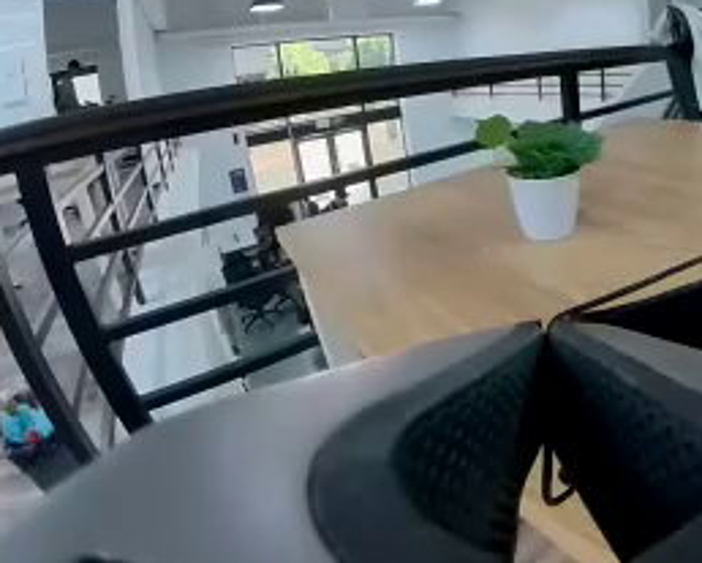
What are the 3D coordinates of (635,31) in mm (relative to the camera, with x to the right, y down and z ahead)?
(3364, -2999, 3573)

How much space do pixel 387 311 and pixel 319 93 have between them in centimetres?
56.0

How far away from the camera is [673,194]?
1.747 feet

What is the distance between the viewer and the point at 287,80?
0.842 m

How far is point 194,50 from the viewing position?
5762 millimetres

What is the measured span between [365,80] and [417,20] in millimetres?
5890

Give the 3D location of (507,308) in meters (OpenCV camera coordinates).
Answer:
(0.161, 0.036, 0.435)

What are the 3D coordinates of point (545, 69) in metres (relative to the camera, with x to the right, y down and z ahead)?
(0.549, -0.620, 1.021)

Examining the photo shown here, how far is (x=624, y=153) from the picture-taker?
2.576 feet

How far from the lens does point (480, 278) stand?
0.503 m

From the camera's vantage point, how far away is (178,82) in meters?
5.908

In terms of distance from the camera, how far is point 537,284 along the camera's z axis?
0.455 m

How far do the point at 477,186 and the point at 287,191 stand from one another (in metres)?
0.419

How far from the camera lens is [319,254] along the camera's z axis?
68.6cm

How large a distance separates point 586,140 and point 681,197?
0.237 meters

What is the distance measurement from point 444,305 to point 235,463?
417 mm

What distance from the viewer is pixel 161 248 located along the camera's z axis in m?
2.906

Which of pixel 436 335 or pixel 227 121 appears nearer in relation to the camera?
pixel 436 335

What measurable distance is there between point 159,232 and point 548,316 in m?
0.777
